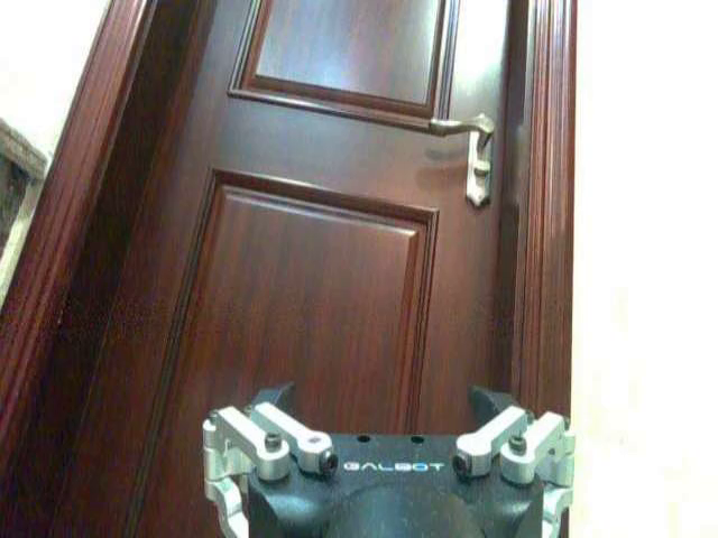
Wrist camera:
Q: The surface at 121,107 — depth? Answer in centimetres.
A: 60.7 centimetres
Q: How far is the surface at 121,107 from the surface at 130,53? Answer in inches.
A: 3.0 inches
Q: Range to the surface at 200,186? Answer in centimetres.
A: 68.1 centimetres
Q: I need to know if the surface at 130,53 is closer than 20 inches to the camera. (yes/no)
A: no
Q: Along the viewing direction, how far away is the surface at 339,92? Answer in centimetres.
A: 72.4 centimetres
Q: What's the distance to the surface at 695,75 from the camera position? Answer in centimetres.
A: 60.8 centimetres
